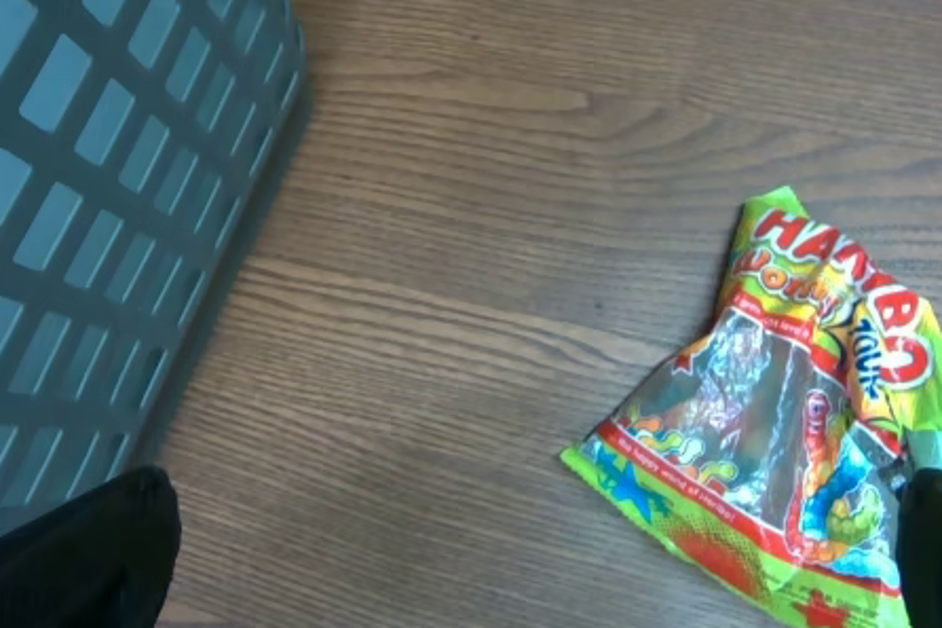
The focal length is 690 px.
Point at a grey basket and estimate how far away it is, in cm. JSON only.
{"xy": [77, 53], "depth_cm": 19.7}
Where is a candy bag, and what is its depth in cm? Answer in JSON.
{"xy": [744, 455], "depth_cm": 26.7}
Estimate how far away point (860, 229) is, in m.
0.33
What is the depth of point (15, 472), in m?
0.22
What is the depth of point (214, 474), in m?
0.32
